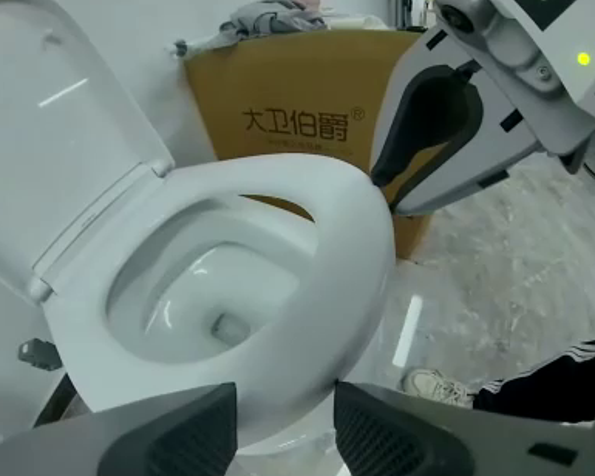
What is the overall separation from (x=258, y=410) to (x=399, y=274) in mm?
780

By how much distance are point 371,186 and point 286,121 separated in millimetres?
581

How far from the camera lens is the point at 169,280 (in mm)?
441

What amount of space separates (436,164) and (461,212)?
103.9cm

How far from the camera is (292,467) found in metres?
0.405

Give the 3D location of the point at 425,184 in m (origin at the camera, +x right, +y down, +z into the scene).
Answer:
(0.076, -0.033, 0.131)

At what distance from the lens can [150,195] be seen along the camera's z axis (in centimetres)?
42.7

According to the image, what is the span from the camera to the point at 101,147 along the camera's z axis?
36.7 centimetres

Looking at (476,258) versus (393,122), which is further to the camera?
(476,258)

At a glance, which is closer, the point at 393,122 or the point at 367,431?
the point at 367,431

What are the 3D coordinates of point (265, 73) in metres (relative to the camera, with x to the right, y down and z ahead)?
(-0.081, -0.444, 0.570)

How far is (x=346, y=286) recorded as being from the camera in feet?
0.390

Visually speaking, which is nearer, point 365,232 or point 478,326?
point 365,232

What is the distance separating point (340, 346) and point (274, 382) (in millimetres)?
36

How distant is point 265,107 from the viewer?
0.650 m

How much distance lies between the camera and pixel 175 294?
44.9 centimetres

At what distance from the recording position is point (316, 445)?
1.440 ft
